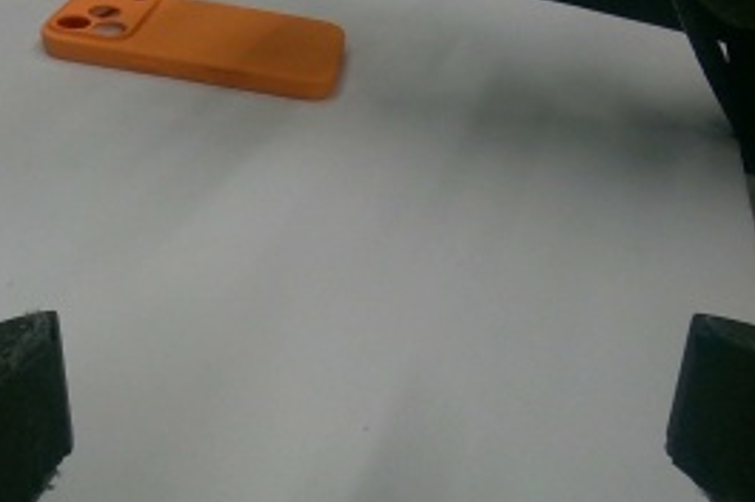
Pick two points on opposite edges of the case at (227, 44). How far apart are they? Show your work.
Actual size ≈ 15.2 cm
Edges: (52, 15), (344, 64)
Apparent size = sqrt((344 - 52)^2 + (64 - 15)^2) = 296 px
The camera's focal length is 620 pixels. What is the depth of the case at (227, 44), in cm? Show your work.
Depth = focal length * actual size / apparent size = 620 * 15.2 / 296 = 31.8 cm
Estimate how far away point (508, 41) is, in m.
0.391
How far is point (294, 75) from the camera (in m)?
0.308
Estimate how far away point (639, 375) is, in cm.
21.5
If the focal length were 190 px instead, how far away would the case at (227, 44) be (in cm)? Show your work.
Depth = focal length * actual size / apparent size = 190 * 15.2 / 296 = 9.8 cm
